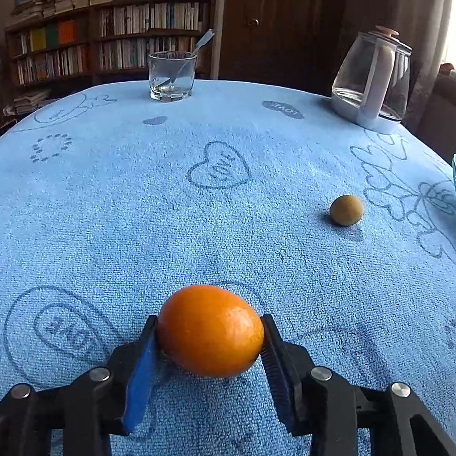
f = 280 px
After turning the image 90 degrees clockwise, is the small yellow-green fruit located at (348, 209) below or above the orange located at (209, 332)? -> Below.
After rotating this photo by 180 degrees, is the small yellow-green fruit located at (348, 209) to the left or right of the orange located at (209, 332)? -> Left.
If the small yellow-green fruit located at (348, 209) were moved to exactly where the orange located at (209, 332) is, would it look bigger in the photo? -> Yes.
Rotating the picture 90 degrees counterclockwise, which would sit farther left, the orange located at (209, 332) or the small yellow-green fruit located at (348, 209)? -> The small yellow-green fruit.
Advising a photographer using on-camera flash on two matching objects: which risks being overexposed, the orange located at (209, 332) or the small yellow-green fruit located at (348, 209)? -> The orange.
